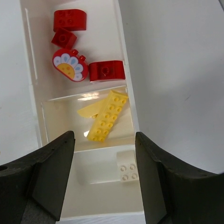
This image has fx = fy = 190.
the white brick at [127, 166] along-axis offset from fingertips: 52 millimeters
lateral move to align with the white brick at [127, 166]: right by 33 millimeters
